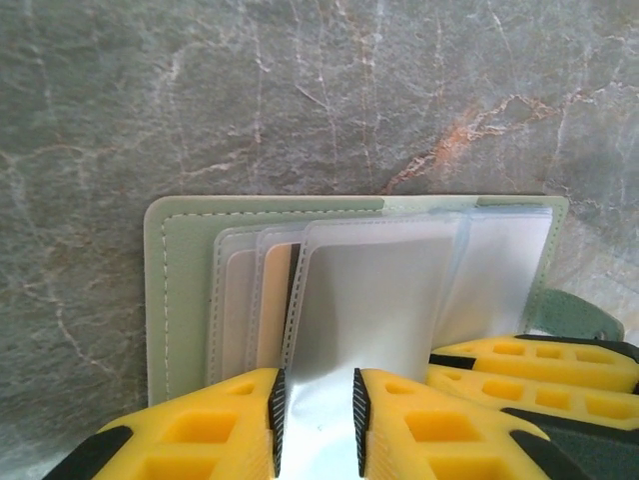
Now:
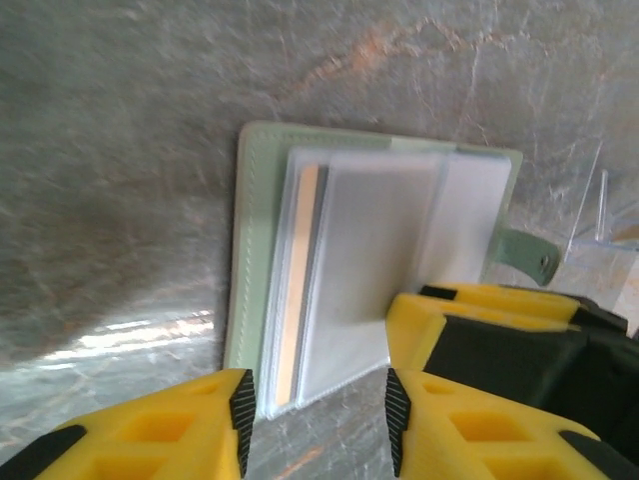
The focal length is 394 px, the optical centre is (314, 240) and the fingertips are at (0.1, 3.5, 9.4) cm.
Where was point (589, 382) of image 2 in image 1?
out of view
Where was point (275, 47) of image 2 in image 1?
[359, 162]
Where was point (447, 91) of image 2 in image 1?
[531, 161]
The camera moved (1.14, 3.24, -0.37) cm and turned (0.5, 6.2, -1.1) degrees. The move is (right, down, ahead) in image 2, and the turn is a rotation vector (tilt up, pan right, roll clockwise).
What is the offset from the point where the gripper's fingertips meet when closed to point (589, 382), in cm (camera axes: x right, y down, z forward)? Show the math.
Match in image 1: out of view, so can't triangulate
Depth by eye ≈ 10.7 cm
Right of the camera = (x - centre x) · depth / focal length = (589 - 314) · 10.7 / 394 = 7.5 cm
Down from the camera = (y - centre y) · depth / focal length = (382 - 240) · 10.7 / 394 = 3.9 cm
From the fingertips = (right, down, depth) - fingertips = (7.5, 3.9, 10.7) - (0.1, 3.5, 9.4) = (7.4, 0.4, 1.3) cm
If I closed now, would that point be between the fingertips? no
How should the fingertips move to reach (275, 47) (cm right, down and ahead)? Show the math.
Match in image 1: (359, 162)
Lens distortion: small
With the camera's turn undone = (359, 162) rotated by (-0.5, -6.2, 1.1) degrees = (318, 167)
Parallax in y = 167 - 47 = 120 px
Pixels from centre = 167 - 240 = -73 px
Depth = (focal length · move down - pixels from centre · move ahead) / parallax = (394 · 3.24 - (-73) · (-0.37)) / 120 = (1276.56 - 27.01) / 120 = 1249.55 / 120 = 10.4 cm
Right of the camera = (x - centre x) · depth / focal length = (275 - 314) · 10.4 / 394 = -1.0 cm
Down from the camera = (y - centre y) · depth / focal length = (47 - 240) · 10.4 / 394 = -5.1 cm
From the fingertips = (right, down, depth) - fingertips = (-1.0, -5.1, 10.4) - (0.1, 3.5, 9.4) = (-1.1, -8.6, 1.0) cm
If I closed now, would that point be between the fingertips? no
